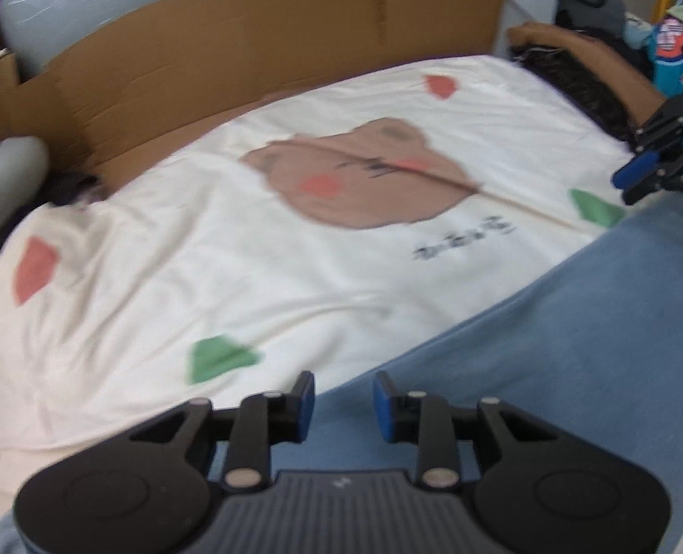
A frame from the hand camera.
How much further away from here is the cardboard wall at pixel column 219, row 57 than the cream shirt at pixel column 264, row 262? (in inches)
approx. 5.9 inches
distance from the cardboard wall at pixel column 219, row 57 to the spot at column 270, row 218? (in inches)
approx. 12.6 inches
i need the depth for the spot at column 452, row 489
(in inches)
approx. 2.1 inches
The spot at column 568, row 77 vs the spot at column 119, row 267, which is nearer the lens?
the spot at column 119, row 267
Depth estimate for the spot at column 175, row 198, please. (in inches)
approx. 11.7 inches
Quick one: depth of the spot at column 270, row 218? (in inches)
approx. 10.5 inches
